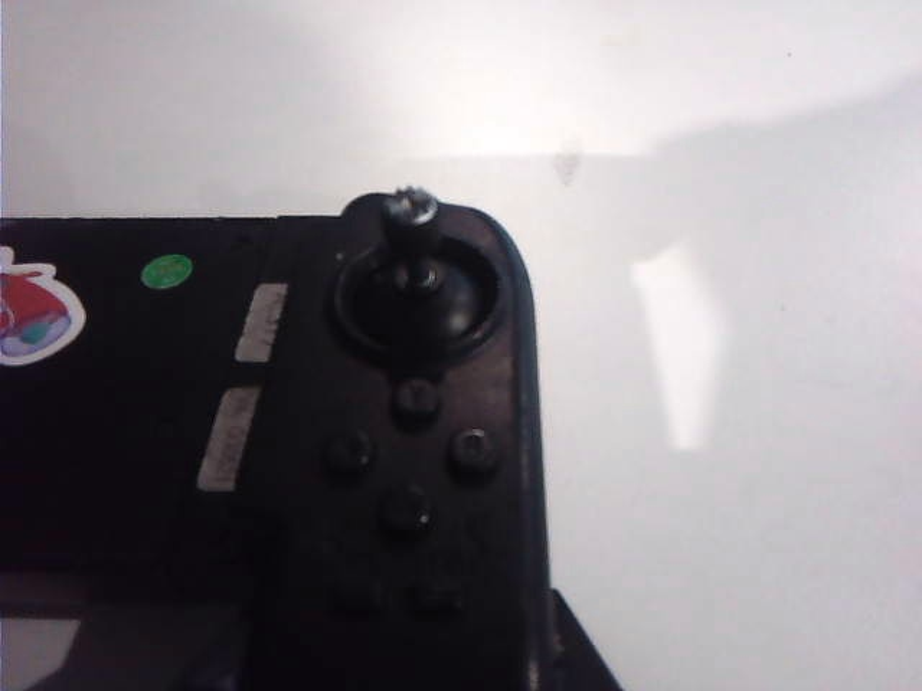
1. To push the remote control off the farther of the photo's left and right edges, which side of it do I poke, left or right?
left
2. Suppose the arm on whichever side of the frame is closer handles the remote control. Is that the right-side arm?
no
